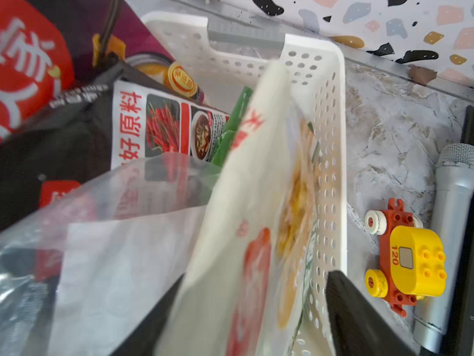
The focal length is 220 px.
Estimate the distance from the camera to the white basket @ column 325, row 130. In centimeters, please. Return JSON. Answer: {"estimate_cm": 25}
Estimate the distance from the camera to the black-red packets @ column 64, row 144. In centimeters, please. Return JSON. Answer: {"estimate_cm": 11}
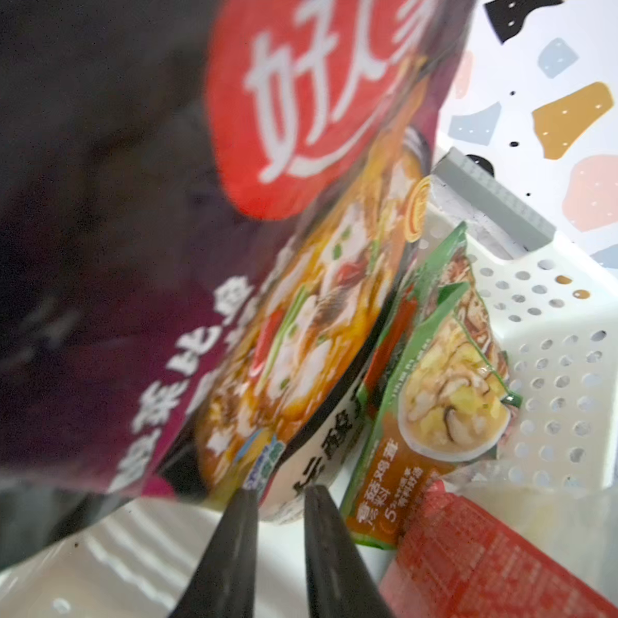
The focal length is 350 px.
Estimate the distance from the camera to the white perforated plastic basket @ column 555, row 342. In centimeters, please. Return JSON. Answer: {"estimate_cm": 24}
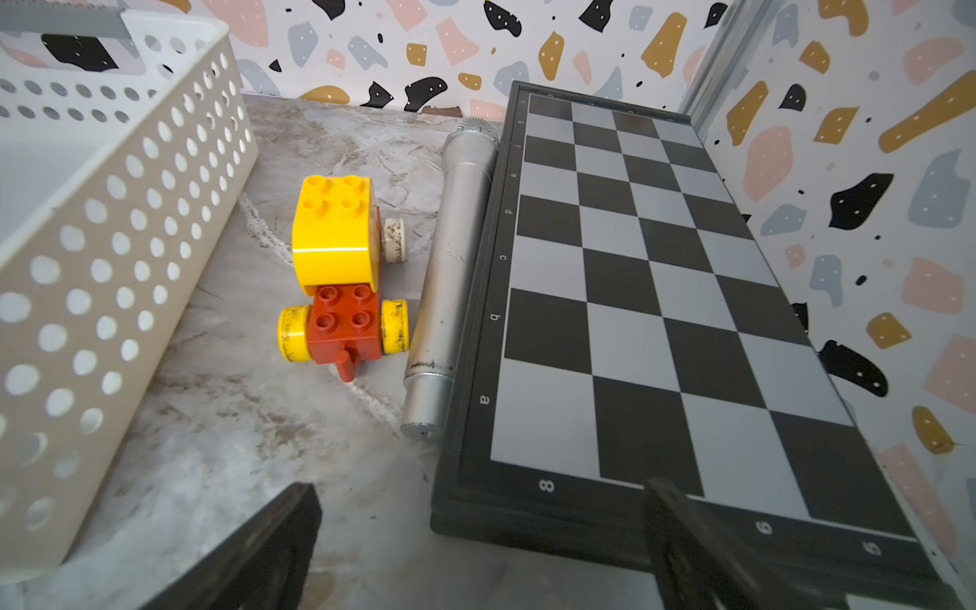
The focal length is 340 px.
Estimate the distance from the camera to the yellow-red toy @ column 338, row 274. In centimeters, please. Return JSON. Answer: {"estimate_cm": 15}
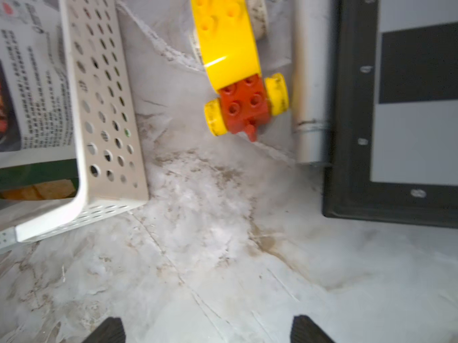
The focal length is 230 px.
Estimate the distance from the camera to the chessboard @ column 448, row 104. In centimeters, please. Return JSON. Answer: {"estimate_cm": 12}
